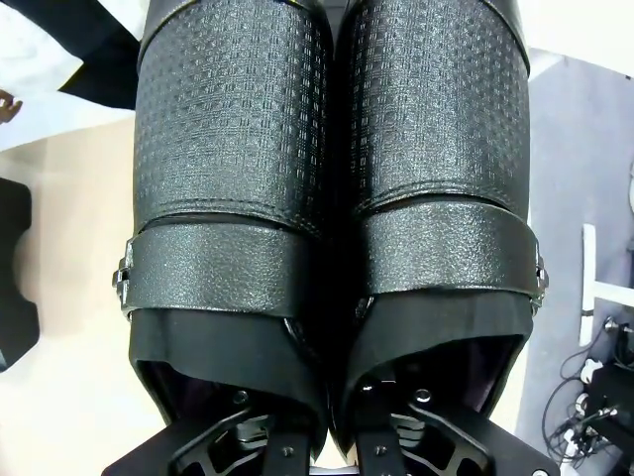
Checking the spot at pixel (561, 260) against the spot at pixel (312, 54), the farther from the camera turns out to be the spot at pixel (561, 260).
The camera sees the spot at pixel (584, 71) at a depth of 112 centimeters.
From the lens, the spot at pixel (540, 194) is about 115 centimeters away.
